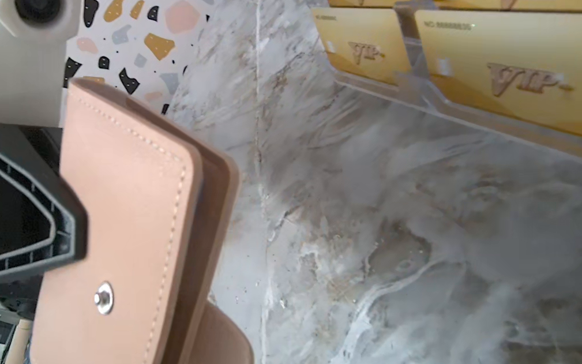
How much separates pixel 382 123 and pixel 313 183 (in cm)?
6.1

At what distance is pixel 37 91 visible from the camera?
16.6 centimetres

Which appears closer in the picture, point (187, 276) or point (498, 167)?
point (187, 276)

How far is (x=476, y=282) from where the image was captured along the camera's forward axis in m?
0.18

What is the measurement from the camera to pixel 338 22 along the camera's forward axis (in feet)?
0.84

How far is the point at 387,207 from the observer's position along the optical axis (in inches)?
9.13

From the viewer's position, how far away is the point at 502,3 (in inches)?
6.74

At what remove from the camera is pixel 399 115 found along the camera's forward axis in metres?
0.25

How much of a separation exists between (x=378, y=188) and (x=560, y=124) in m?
0.09

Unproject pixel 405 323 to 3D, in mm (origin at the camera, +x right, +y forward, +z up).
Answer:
(52, 201, -63)

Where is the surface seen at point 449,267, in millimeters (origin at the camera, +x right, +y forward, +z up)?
(70, 196, -36)

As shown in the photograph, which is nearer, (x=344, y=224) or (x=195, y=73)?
(x=344, y=224)

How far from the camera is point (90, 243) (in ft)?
0.37

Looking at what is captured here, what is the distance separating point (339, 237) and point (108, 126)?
0.570 ft

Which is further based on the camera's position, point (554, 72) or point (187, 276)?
point (554, 72)

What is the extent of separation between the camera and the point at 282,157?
0.33 m

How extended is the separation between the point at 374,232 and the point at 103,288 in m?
0.16
